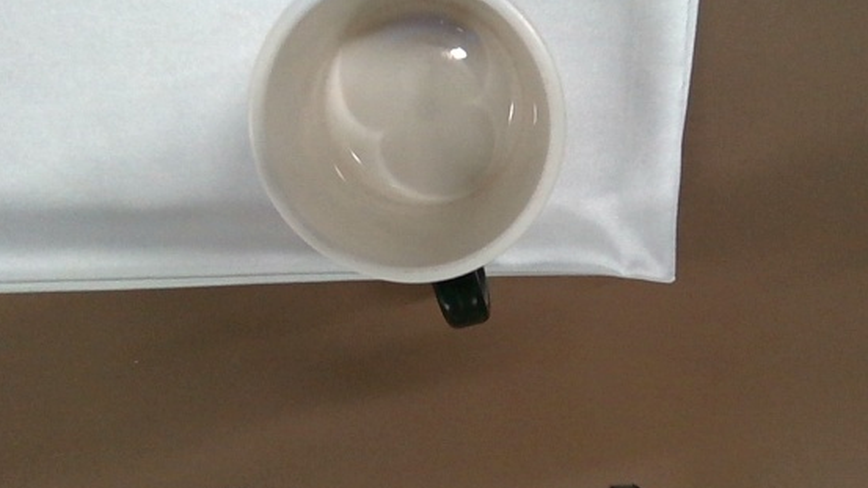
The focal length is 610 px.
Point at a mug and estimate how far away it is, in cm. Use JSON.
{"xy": [407, 109], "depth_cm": 25.5}
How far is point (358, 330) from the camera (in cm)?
30.0
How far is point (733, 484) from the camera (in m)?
0.339
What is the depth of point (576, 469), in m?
0.333
